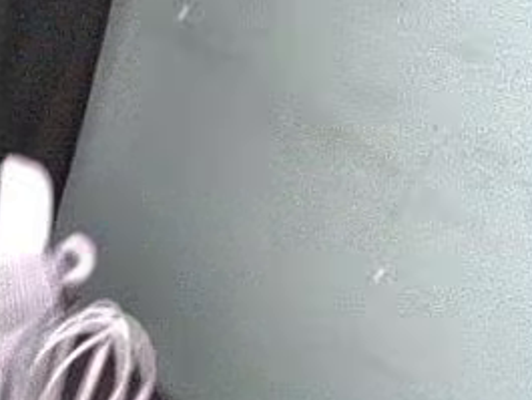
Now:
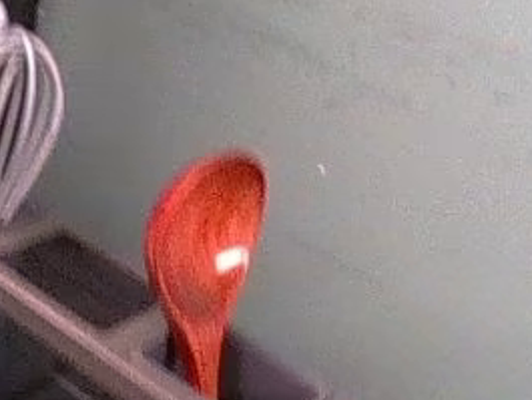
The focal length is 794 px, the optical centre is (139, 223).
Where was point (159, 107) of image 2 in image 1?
[214, 184]
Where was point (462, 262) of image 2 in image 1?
[519, 395]
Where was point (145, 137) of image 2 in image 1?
[196, 211]
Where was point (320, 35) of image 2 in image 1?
[394, 141]
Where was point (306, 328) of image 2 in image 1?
out of view
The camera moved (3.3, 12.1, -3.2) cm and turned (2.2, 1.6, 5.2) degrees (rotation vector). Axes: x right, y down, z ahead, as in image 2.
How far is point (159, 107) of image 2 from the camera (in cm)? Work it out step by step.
In image 1: (214, 184)
Lens distortion: small
With the camera's turn undone = (214, 184) rotated by (-2.2, -1.6, -5.2) degrees = (189, 209)
Shift in y = 209 - 107 = 102 px
Pixels from centre = 209 - 223 = -14 px
Depth = (focal length * move down - pixels from centre * move ahead) / shift = (794 * 12.1 - (-14) * (-3.2)) / 102 = (9607.4 - 44.8) / 102 = 9562.6 / 102 = 93.8 cm
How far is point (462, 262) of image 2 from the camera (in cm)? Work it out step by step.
In image 1: (519, 395)
Lens distortion: small
With the camera's turn undone = (519, 395) rotated by (-2.2, -1.6, -5.2) degrees = (510, 391)
Shift in y = 391 - 262 = 129 px
Pixels from centre = 391 - 223 = 168 px
Depth = (focal length * move down - pixels from centre * move ahead) / shift = (794 * 12.1 - 168 * (-3.2)) / 129 = (9607.4 - (-537.6)) / 129 = 10145 / 129 = 78.6 cm
